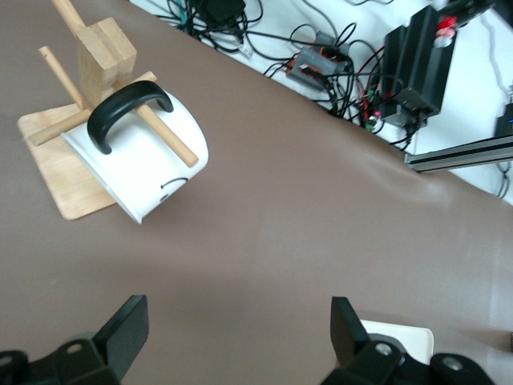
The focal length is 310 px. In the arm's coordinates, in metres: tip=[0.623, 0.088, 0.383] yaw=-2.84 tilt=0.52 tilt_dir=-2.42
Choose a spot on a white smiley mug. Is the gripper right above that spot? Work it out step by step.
White smiley mug: pixel (140, 164)
Spot straight below the gripper: (144, 260)
Offset right in the picture ≈ -0.041 m
Offset up in the picture ≈ 0.097 m
Picture right, in the arm's axes = (cos(yaw), sin(yaw)) = (cos(-2.84), sin(-2.84)) = (-0.955, -0.297)
Picture up, in the arm's axes = (-sin(yaw), cos(yaw)) = (0.297, -0.955)
Move = offset right * picture right + offset up * picture up = -0.041 * (-0.955, -0.297) + 0.097 * (0.297, -0.955) = (0.068, -0.080) m
Goal = tip + move = (0.623, 0.088) + (0.068, -0.080) = (0.691, 0.008) m
Length of the move = sqrt(0.068^2 + (-0.080)^2) = 0.105 m
Lined up (within 0.02 m)? 0.105 >= 0.02, so no
